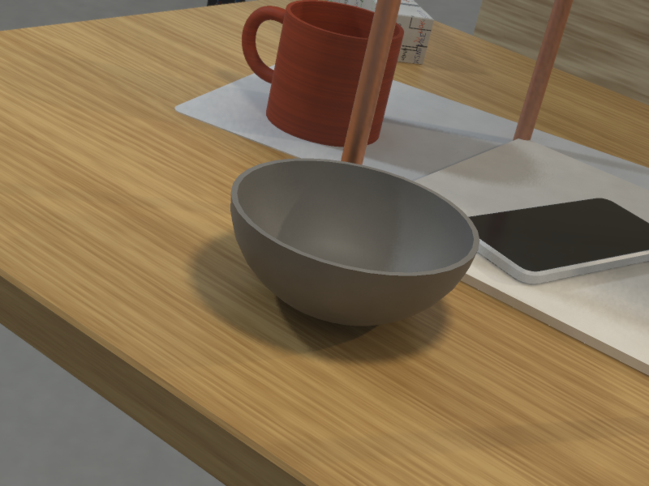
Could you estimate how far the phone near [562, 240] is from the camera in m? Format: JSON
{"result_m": 0.660}
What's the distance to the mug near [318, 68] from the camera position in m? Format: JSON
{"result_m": 0.733}
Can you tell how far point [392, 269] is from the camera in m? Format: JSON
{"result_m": 0.596}
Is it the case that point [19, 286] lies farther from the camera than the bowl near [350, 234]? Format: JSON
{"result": false}
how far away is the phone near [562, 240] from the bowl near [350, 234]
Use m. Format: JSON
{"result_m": 0.136}
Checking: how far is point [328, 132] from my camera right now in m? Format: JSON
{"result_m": 0.751}
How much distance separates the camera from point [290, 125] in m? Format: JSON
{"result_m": 0.757}
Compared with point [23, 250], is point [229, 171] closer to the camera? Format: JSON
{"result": false}
